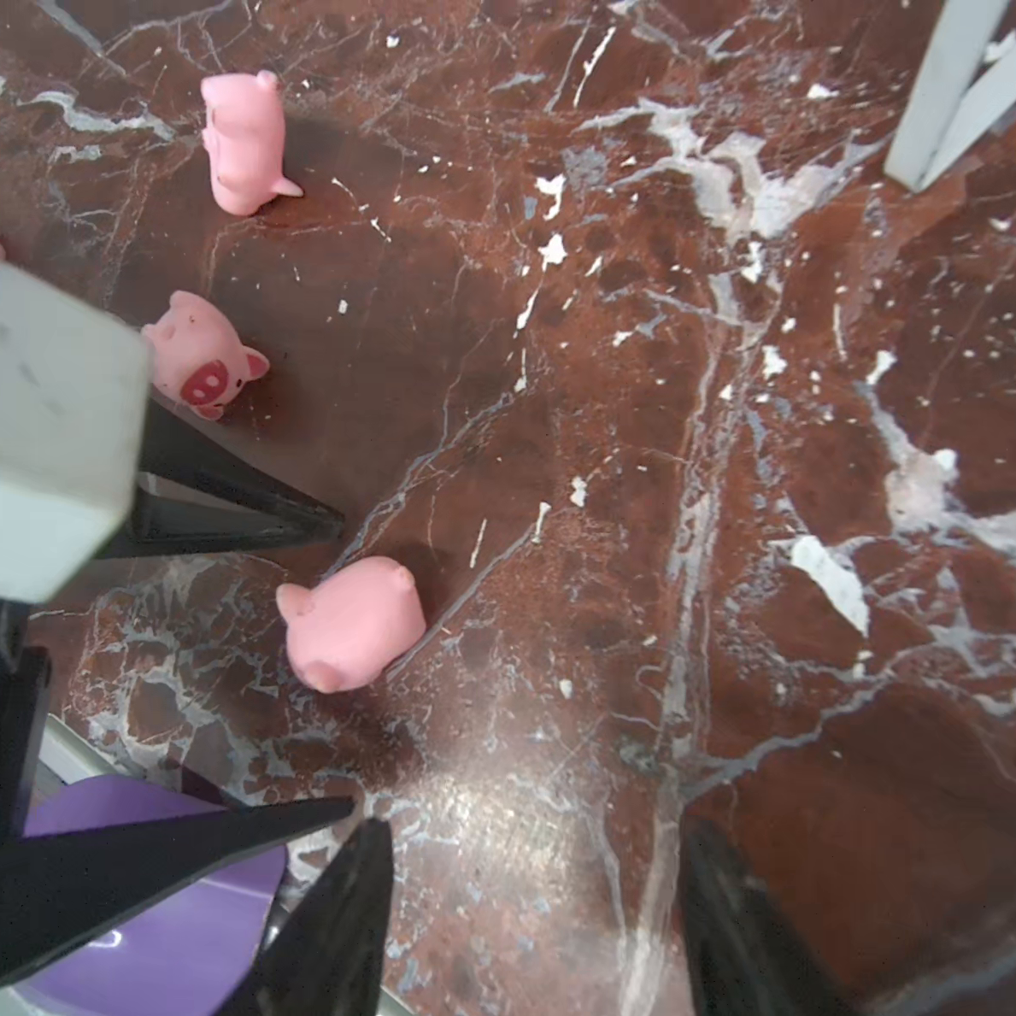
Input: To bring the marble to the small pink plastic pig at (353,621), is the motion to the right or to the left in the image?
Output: left
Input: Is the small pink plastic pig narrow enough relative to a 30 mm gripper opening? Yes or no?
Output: no
